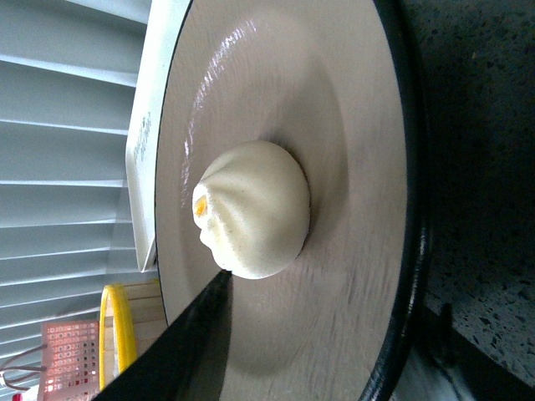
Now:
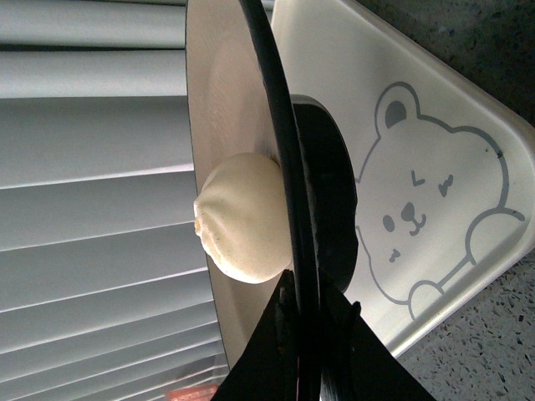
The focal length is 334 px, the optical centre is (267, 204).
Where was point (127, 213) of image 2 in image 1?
[29, 104]
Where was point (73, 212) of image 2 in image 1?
out of view
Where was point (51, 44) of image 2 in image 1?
out of view
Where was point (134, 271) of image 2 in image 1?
[28, 169]
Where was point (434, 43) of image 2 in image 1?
out of view
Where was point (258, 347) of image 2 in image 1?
on the gripper
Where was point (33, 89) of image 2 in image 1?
out of view
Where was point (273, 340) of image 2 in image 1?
on the gripper
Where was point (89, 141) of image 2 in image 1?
out of view
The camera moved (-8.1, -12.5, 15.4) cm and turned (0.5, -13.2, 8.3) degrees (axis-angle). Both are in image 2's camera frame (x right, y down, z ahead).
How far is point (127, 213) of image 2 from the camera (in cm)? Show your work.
In image 1: (29, 104)
Lens distortion: small
Without the rotation = (29, 104) rotated by (-0.5, 13.2, -8.3) degrees = (121, 145)
Disparity in y = 145 − 213 = -68 px
Pixels from centre = 145 − 204 = -59 px
Depth = (focal length × move down − pixels from centre × move ahead) / disparity = (334 × (-12.5) − (-59) × 15.4) / (-68) = (-4175 − (-908.6)) / (-68) = -3266.4 / (-68) = 48.0 cm
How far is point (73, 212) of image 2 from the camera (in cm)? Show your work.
In image 1: out of view, so can't triangulate
Estimated depth ≈ 44.6 cm
